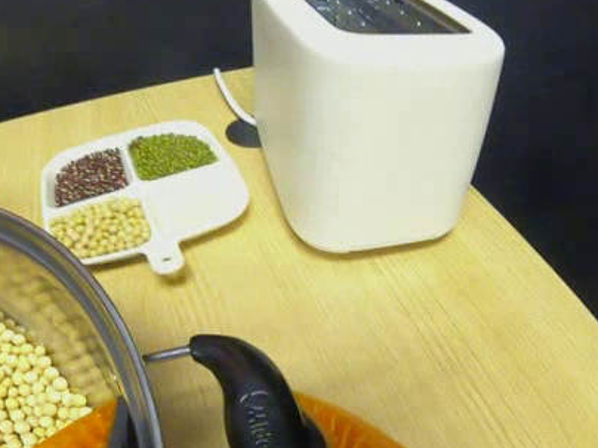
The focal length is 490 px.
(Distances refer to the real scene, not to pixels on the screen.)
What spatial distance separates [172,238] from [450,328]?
0.19 metres

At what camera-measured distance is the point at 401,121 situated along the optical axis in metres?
0.24

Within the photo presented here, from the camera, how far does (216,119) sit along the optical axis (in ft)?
1.48

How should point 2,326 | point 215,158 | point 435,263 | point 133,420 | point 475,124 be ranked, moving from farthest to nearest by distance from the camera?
point 215,158 → point 435,263 → point 475,124 → point 2,326 → point 133,420

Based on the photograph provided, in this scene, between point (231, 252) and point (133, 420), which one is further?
point (231, 252)

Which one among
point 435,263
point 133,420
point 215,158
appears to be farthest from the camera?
point 215,158

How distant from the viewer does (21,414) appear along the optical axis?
16.1cm

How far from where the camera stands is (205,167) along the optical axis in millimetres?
362

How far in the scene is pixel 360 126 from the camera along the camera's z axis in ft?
0.77

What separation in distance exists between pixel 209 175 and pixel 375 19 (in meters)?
0.18

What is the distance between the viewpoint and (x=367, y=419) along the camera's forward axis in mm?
225

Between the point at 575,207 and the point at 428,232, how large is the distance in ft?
1.58

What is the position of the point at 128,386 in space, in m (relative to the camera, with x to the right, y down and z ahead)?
(-0.045, 0.052, 0.118)

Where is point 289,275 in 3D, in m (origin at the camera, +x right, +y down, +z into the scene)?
(-0.005, 0.037, 0.301)

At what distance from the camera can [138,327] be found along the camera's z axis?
26.8 cm

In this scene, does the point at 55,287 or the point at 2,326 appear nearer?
the point at 55,287

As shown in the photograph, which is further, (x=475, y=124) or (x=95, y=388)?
(x=475, y=124)

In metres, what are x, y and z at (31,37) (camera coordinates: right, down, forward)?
(-0.313, -0.256, 0.461)

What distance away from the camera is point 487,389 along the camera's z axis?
23.7cm

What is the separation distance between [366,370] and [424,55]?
0.613ft

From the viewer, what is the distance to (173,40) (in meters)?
0.55

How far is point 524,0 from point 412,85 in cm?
48.9

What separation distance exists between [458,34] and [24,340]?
11.49 inches
